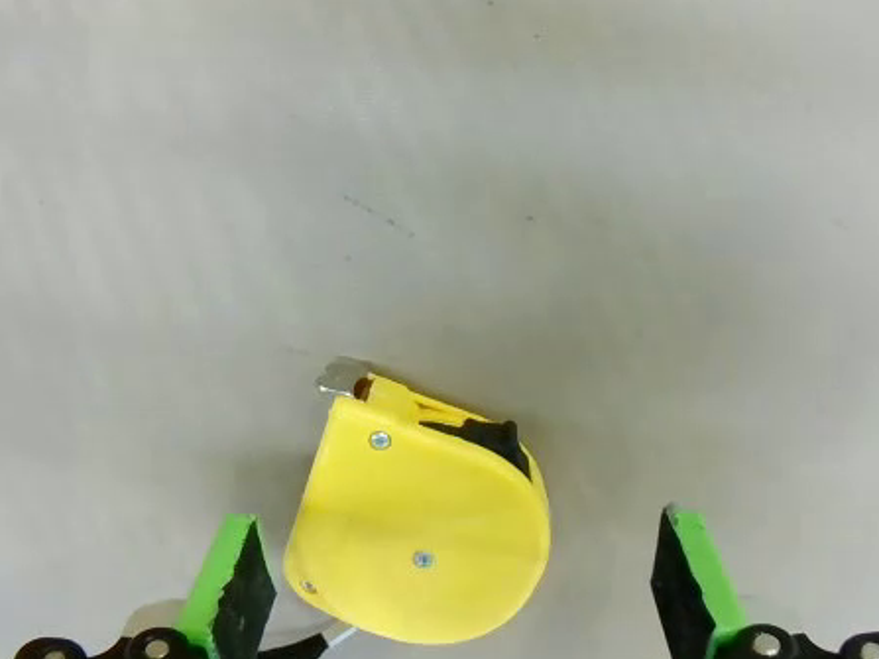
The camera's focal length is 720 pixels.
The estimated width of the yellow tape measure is 0.05 metres.
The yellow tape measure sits 0.15 metres from the camera.
